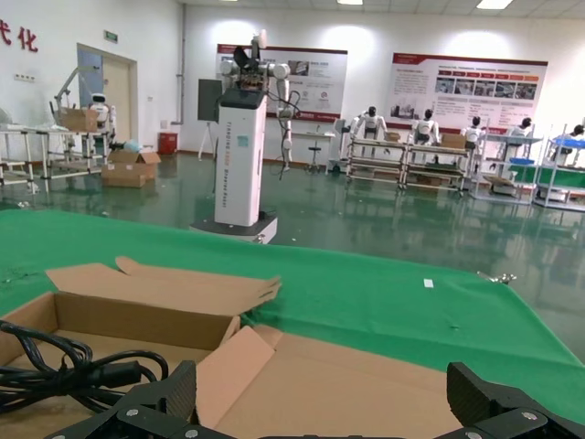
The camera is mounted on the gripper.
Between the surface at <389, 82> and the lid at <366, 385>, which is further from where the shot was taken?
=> surface at <389, 82>
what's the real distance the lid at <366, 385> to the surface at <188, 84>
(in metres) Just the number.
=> 7.40
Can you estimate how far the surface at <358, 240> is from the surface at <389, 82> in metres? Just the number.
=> 3.95
